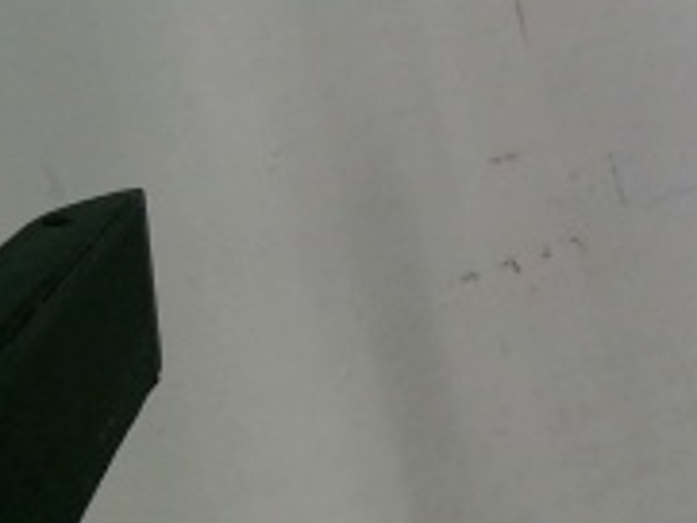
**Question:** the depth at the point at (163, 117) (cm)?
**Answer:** The point at (163, 117) sits about 21.0 centimetres away.

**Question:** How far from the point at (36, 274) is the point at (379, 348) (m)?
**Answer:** Around 0.140 metres, point to point.

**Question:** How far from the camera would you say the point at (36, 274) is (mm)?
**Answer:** That's 80 millimetres.

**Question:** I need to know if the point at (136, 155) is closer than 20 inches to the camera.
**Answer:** yes

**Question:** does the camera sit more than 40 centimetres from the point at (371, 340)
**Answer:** no

